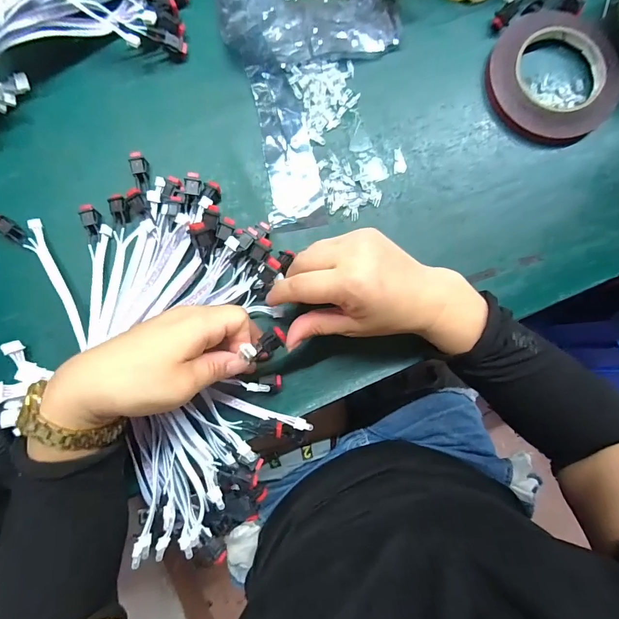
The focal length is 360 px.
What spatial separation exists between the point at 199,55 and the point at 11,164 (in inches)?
7.65

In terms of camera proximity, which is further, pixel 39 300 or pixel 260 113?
pixel 260 113

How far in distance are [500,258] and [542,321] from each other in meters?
0.58

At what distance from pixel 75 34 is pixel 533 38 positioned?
0.41 m

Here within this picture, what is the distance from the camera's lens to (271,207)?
0.33 metres

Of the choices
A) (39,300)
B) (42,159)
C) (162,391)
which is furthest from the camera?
(42,159)

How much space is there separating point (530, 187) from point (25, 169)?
460 millimetres

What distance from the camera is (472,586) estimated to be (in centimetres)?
18.0

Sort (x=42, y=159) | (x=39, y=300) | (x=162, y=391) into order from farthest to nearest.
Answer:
(x=42, y=159) → (x=39, y=300) → (x=162, y=391)

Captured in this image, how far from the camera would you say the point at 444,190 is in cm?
34.3

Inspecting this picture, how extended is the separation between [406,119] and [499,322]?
0.684 ft

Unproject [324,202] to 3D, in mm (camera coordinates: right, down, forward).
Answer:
(14, -96, 333)

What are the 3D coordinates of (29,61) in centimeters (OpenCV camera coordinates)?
(-24.5, -21.6, 33.0)

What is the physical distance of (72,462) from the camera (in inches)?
8.94

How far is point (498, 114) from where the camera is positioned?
35.3 cm

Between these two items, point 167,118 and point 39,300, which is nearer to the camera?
point 39,300

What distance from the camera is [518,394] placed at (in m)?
0.31

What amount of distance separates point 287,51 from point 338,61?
0.05 meters

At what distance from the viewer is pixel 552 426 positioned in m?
0.31

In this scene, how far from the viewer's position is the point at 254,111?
0.34 meters

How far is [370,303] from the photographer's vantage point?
9.54 inches

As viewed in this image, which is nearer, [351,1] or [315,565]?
[315,565]

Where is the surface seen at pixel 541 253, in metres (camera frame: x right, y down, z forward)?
(0.218, -0.052, 0.344)
